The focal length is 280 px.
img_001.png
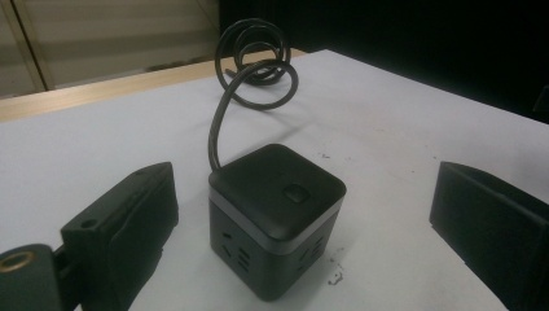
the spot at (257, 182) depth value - 15.1 centimetres
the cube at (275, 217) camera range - 13.2 centimetres
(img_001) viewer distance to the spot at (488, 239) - 6.5 centimetres
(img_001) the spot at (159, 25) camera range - 143.5 centimetres
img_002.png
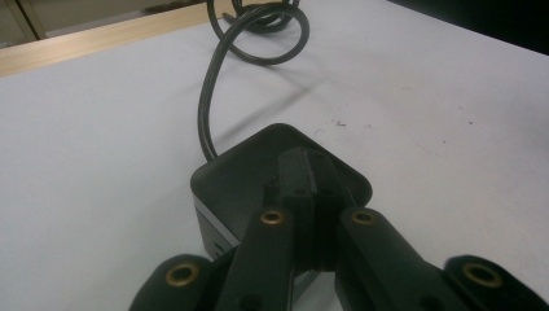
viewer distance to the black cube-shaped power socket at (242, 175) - 11.6 centimetres
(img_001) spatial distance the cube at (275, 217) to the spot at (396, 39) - 77.3 centimetres
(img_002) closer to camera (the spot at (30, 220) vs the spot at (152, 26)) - The spot at (30, 220)
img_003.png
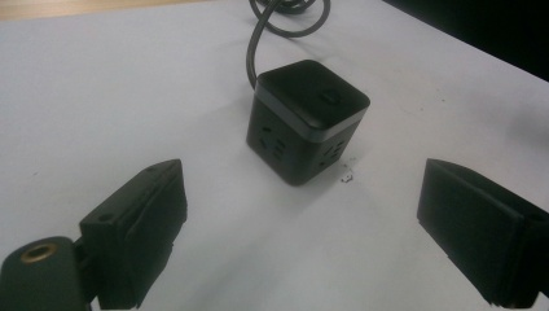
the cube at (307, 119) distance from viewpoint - 16.0 centimetres
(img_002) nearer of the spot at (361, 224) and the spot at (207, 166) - The spot at (361, 224)
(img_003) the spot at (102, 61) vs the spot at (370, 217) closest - The spot at (370, 217)
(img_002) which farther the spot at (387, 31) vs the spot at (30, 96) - The spot at (387, 31)
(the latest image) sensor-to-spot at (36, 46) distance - 23.9 centimetres
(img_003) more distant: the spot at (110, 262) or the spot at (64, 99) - The spot at (64, 99)
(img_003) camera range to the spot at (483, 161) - 26.6 centimetres
